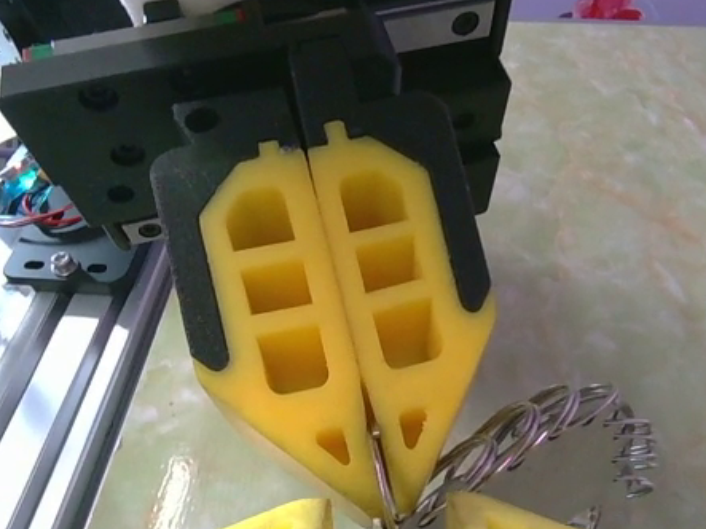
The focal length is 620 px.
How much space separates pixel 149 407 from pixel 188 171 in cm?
20.9

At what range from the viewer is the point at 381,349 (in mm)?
106

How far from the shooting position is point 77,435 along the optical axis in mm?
281

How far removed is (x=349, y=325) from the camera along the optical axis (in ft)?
0.33

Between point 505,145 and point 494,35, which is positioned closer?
point 494,35

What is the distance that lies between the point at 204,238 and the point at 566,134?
372 mm

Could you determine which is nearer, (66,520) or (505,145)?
(66,520)

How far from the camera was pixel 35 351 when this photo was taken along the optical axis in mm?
313

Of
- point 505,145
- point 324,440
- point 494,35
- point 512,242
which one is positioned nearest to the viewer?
point 324,440

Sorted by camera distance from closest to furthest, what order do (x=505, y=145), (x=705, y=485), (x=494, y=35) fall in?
(x=494, y=35), (x=705, y=485), (x=505, y=145)

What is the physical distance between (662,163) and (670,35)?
182 millimetres

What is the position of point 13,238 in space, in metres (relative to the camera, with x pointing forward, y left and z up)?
(0.363, 0.195, 0.015)

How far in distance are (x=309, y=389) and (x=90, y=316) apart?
0.861ft

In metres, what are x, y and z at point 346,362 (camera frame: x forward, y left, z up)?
(0.100, 0.001, -0.016)

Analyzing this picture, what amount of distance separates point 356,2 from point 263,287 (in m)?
0.07

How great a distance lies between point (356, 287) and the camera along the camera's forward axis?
0.10 metres

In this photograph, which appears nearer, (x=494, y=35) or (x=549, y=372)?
(x=494, y=35)

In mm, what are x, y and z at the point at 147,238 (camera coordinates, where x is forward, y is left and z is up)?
(157, 51, 6)

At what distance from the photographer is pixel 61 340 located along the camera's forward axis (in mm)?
317

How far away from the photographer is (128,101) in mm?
118

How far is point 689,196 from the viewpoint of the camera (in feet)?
1.23

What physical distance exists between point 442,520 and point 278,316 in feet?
0.15

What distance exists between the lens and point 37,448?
0.910 feet
